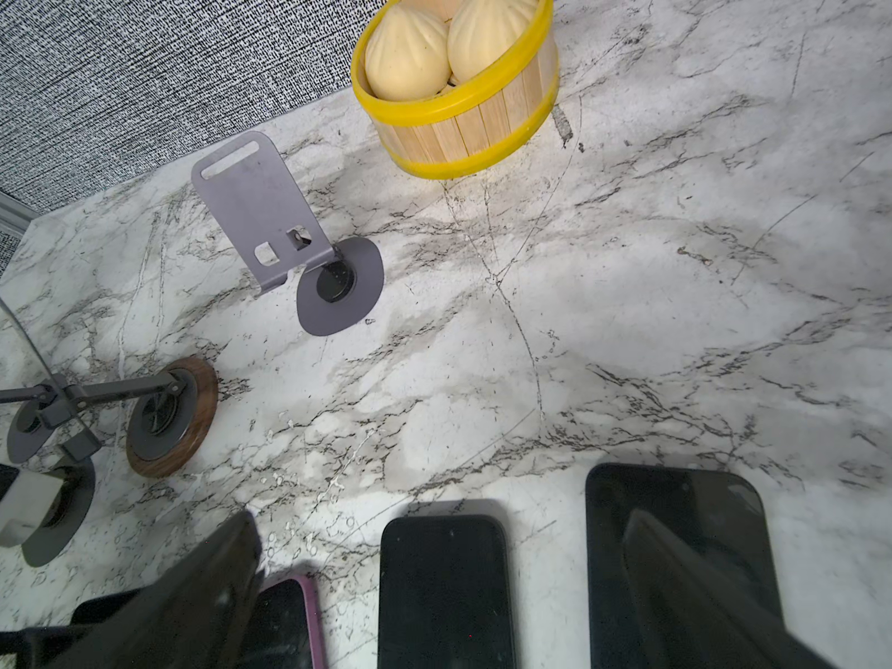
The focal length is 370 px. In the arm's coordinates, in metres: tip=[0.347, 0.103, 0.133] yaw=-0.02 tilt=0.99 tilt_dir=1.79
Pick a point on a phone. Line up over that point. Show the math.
Phone: at (446, 600)
Where the gripper would land: (527, 538)
Gap right in the image ~ -0.042 m
Gap up in the image ~ -0.027 m
Image right, in the arm's axes = (cos(yaw), sin(yaw)) = (cos(-0.02), sin(-0.02)) = (1.000, -0.020)
Image up, in the arm's axes = (-sin(yaw), cos(yaw)) = (0.020, 1.000)
Move = gap right * image right + gap up * image up = -0.042 * (1.000, -0.020) + (-0.027) * (0.020, 1.000) = (-0.043, -0.026) m
Target = tip + move = (0.347, 0.103) + (-0.043, -0.026) = (0.304, 0.077) m
Length of the move = sqrt((-0.043)**2 + (-0.026)**2) = 0.050 m
Already lined up (within 0.02 m)? 0.050 >= 0.02, so no
